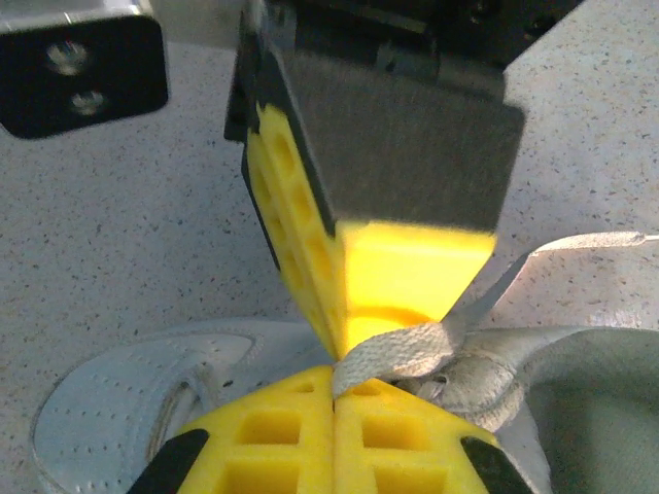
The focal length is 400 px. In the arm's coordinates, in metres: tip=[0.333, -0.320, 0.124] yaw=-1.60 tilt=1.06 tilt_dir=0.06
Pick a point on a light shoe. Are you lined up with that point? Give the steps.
Light shoe: pixel (113, 411)
Going straight down, the gripper lands at: (371, 451)
Offset right in the image ≈ -0.091 m
Offset up in the image ≈ 0.006 m
Image right, in the arm's axes = (cos(yaw), sin(yaw)) = (cos(-1.60), sin(-1.60)) = (-0.029, -1.000)
Image up, in the arm's axes = (-sin(yaw), cos(yaw)) = (1.000, -0.029)
Move = offset right * image right + offset up * image up = -0.091 * (-0.029, -1.000) + 0.006 * (1.000, -0.029) = (0.009, 0.091) m
Goal = tip + move = (0.333, -0.320) + (0.009, 0.091) = (0.342, -0.229) m
Length of the move = sqrt(0.009^2 + 0.091^2) = 0.091 m
Lined up (within 0.02 m)? 0.091 >= 0.02, so no
